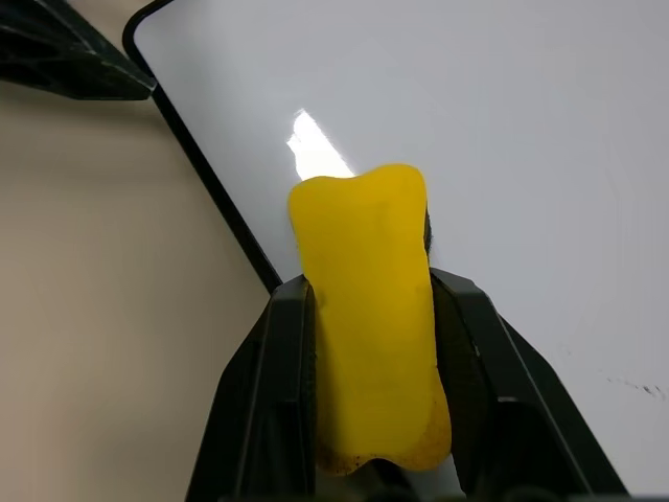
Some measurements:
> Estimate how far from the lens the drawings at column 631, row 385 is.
Roughly 95mm
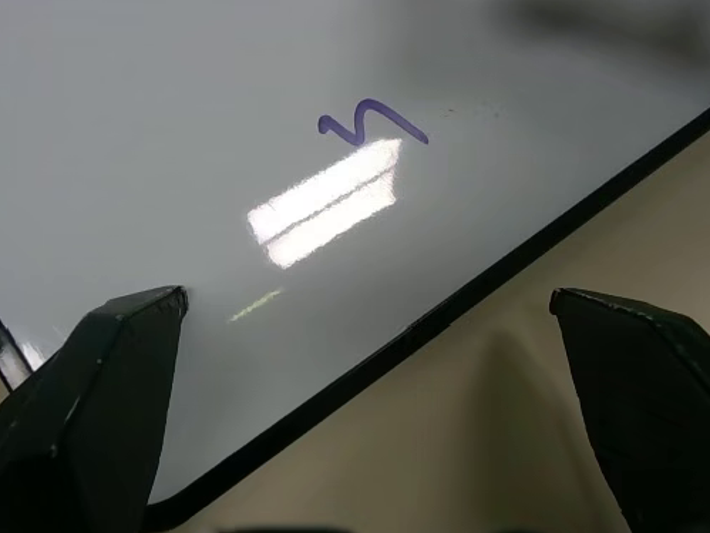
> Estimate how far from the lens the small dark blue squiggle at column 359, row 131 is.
Roughly 121mm
